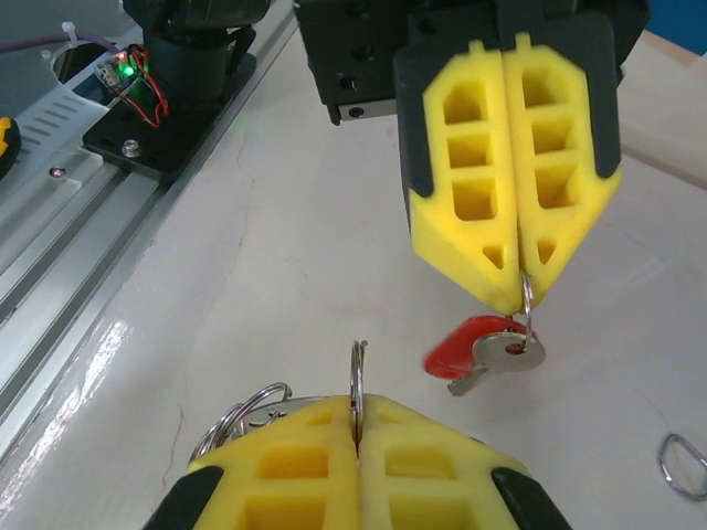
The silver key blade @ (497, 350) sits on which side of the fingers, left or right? Right
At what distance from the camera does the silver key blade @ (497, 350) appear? Roughly 5 inches
